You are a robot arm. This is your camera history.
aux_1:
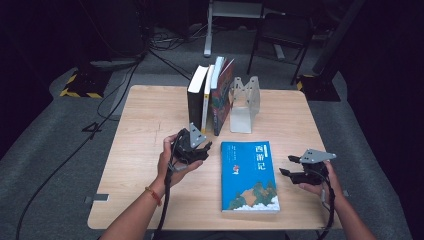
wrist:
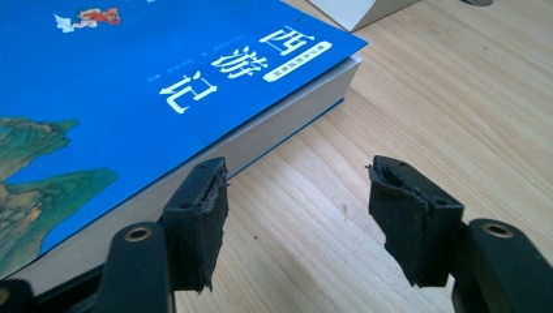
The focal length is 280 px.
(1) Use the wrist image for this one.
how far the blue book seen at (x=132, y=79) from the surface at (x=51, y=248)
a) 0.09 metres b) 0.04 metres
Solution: a) 0.09 metres
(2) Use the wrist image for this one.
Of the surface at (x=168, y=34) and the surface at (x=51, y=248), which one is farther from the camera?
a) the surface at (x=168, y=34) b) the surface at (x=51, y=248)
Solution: a) the surface at (x=168, y=34)
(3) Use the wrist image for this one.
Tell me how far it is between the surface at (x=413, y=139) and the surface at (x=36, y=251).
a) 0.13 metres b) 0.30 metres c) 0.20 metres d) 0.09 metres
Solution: c) 0.20 metres
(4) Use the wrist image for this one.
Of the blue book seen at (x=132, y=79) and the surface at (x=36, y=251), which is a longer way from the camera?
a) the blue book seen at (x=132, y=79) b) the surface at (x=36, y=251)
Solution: a) the blue book seen at (x=132, y=79)
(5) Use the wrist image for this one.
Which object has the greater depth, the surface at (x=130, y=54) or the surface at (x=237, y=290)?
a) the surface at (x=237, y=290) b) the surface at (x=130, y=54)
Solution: b) the surface at (x=130, y=54)
